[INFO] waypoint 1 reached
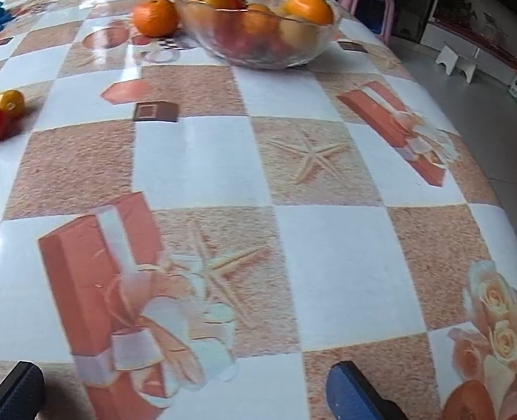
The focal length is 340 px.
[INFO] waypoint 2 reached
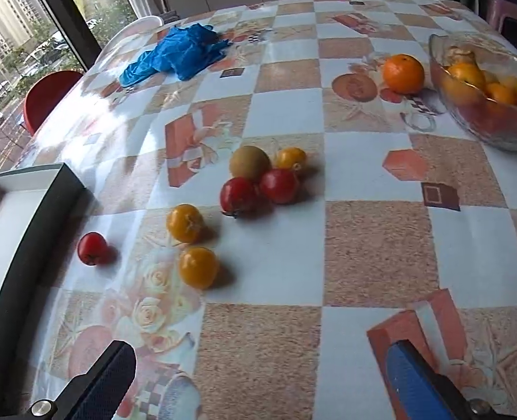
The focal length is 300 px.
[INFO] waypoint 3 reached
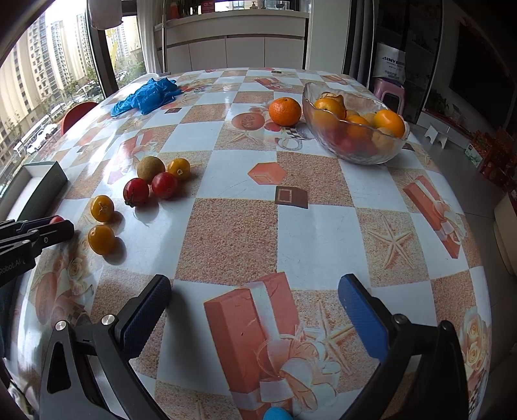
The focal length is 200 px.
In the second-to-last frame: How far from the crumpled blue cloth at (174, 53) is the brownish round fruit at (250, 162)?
Roughly 23.7 centimeters.
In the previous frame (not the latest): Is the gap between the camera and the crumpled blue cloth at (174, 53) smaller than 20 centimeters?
No.
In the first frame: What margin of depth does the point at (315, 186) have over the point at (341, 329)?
Roughly 4.3 centimeters.
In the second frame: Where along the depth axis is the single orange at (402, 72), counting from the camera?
Roughly 21.2 centimeters.
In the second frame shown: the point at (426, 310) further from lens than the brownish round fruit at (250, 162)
No.
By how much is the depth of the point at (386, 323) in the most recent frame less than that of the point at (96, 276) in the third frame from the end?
5.8 centimeters.
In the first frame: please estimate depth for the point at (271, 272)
Roughly 13.3 centimeters.
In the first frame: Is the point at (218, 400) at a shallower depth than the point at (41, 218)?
Yes.
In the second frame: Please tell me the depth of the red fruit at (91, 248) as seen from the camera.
Roughly 18.0 centimeters.
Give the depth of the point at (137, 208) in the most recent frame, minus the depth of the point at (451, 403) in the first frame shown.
3.8 centimeters.
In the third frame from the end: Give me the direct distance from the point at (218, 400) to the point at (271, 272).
Roughly 5.4 centimeters.
